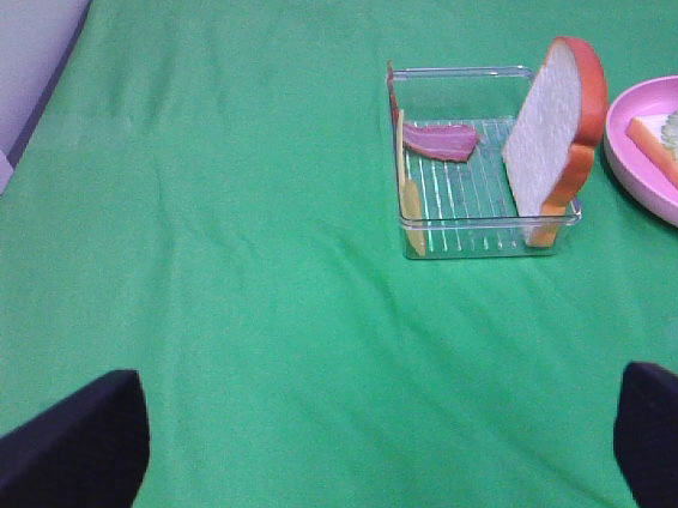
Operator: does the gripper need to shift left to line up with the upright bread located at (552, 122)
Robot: Nope.
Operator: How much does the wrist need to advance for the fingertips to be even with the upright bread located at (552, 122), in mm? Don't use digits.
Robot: Three hundred twenty-eight millimetres.
